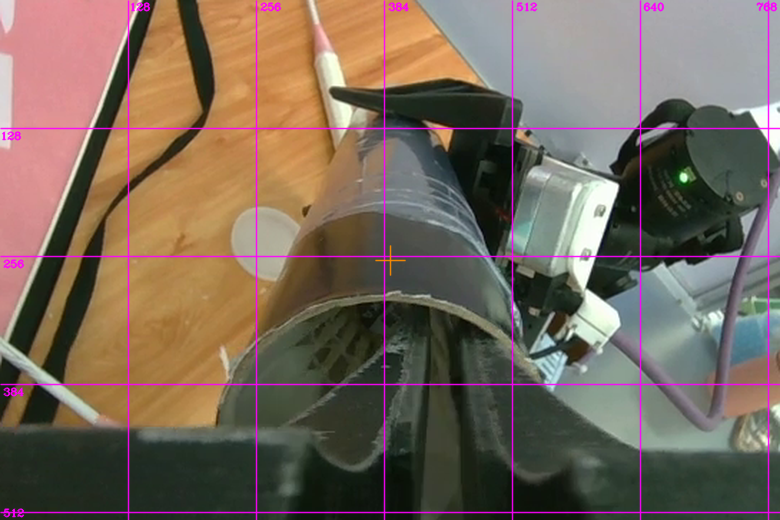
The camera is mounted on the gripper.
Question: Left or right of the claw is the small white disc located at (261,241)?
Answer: It's left for the small white disc located at (261,241).

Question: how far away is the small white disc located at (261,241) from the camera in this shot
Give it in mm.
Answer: That's 509 mm.

